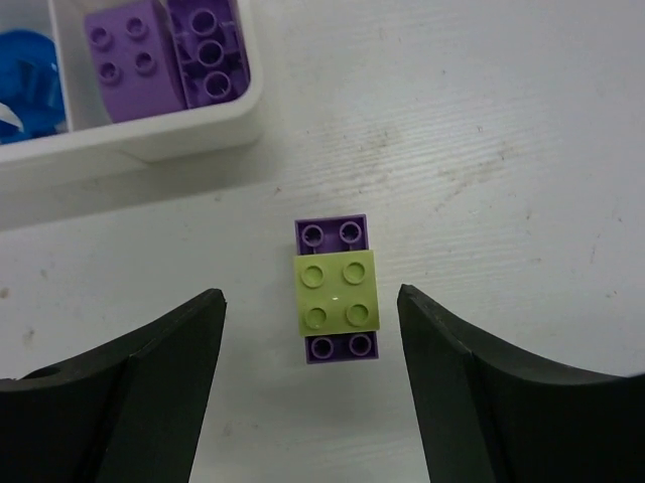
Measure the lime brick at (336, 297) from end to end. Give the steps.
Actual size ~ 3.1 cm
Edge pixels: (333, 253), (340, 334)
Apparent size = sqrt((340 - 333)**2 + (334 - 253)**2) = 81 px
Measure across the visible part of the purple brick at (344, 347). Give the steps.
Actual size ~ 3.0 cm
Edge pixels: (307, 350), (377, 345)
Apparent size = sqrt((377 - 307)**2 + (350 - 345)**2) = 70 px
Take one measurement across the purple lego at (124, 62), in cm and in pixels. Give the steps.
Actual size ~ 3.4 cm
Edge pixels: (95, 69), (173, 52)
Apparent size = sqrt((173 - 95)**2 + (69 - 52)**2) = 80 px
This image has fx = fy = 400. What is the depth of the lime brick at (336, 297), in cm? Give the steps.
Depth = focal length * actual size / apparent size = 400 * 3.1 / 81 = 15.3 cm
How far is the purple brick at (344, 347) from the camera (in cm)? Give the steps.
Depth = focal length * actual size / apparent size = 400 * 3.0 / 70 = 17.1 cm
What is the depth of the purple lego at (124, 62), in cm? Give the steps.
Depth = focal length * actual size / apparent size = 400 * 3.4 / 80 = 17.0 cm
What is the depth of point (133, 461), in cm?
8.0
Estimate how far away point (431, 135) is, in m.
0.213
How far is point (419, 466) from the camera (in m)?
0.207
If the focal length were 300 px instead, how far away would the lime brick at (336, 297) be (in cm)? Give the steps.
Depth = focal length * actual size / apparent size = 300 * 3.1 / 81 = 11.5 cm
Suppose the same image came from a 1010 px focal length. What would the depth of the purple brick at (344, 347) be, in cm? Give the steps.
Depth = focal length * actual size / apparent size = 1010 * 3.0 / 70 = 43.3 cm
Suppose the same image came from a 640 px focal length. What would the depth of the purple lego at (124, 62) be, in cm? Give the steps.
Depth = focal length * actual size / apparent size = 640 * 3.4 / 80 = 27.2 cm
